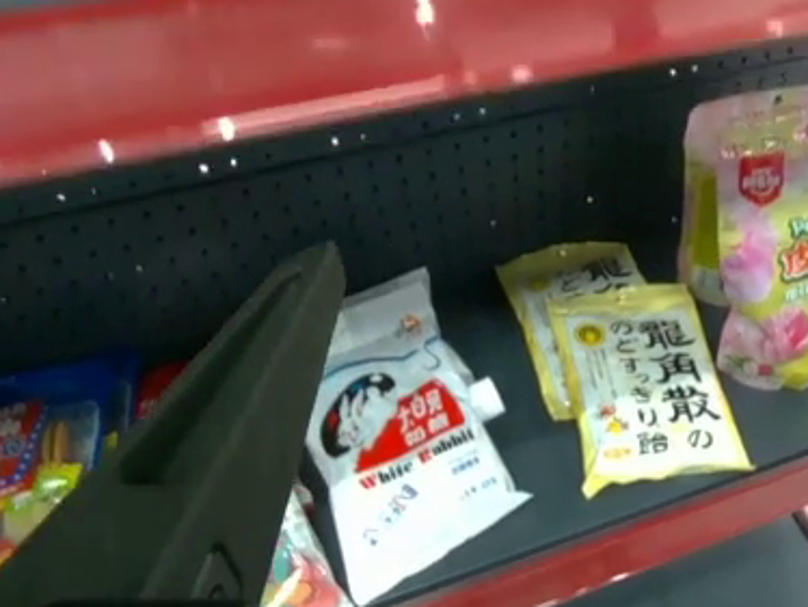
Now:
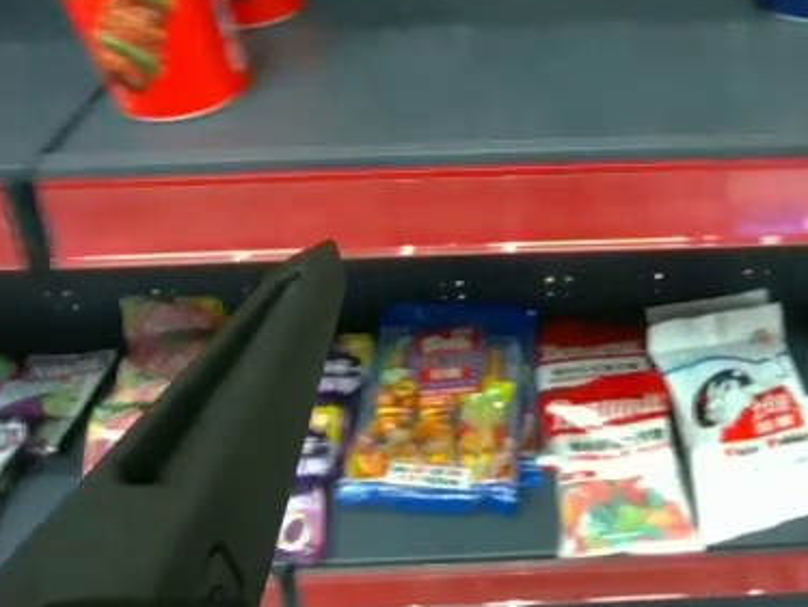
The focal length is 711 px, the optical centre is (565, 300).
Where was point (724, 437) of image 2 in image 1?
[362, 463]
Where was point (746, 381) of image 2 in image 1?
[388, 385]
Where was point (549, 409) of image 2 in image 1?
hidden
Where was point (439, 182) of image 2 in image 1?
out of view
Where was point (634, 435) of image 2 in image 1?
hidden
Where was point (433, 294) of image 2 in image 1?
out of view
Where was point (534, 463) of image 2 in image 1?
hidden
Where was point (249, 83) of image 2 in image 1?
out of view
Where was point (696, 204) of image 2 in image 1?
out of view
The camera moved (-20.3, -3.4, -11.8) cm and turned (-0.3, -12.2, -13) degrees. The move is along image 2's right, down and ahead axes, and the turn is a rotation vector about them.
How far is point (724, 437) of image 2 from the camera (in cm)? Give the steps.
Same point in image 1: (362, 463)
Lens distortion: small
Corrected for the turn = (362, 463) rotated by (0.3, 12.2, 13) degrees = (488, 421)
Shift in x = 488 - 724 = -236 px
Pixels from centre = 488 - 565 = -77 px
Depth = (focal length × move right - pixels from centre × move ahead) / shift = (711 × (-20.3) - (-77) × (-11.8)) / (-236) = (-14433.3 - 908.6) / (-236) = -15341.9 / (-236) = 65.0 cm
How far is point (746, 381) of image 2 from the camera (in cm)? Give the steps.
Same point in image 1: (388, 385)
Lens distortion: small
Corrected for the turn = (388, 385) rotated by (0.3, 12.2, 13) degrees = (528, 355)
Shift in x = 528 - 746 = -218 px
Pixels from centre = 528 - 565 = -37 px
Depth = (focal length × move right - pixels from centre × move ahead) / shift = (711 × (-20.3) - (-37) × (-11.8)) / (-218) = (-14433.3 - 436.6) / (-218) = -14869.9 / (-218) = 68.2 cm
